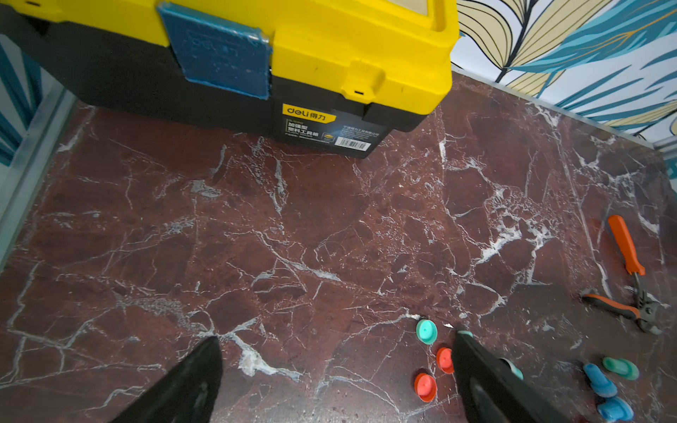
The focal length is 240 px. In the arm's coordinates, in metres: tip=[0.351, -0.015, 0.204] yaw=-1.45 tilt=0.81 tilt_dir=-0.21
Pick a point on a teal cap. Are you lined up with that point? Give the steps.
Teal cap: at (426, 329)
Spot straight below the gripper: (284, 306)
Offset right in the picture ≈ 0.181 m
Offset up in the picture ≈ -0.030 m
Picture right, in the arm's axes = (cos(yaw), sin(yaw)) = (cos(-1.45), sin(-1.45)) = (0.121, -0.993)
Picture up, in the arm's axes = (-sin(yaw), cos(yaw)) = (0.993, 0.121)
Move = offset right × picture right + offset up × picture up = 0.181 × (0.121, -0.993) + (-0.030) × (0.993, 0.121) = (-0.008, -0.183) m
Target = tip + move = (0.351, -0.015) + (-0.008, -0.183) = (0.343, -0.198) m
Distance to move = √((-0.008)² + (-0.183)²) = 0.183 m
Lined up (within 0.02 m)? 0.183 ≥ 0.02, so no
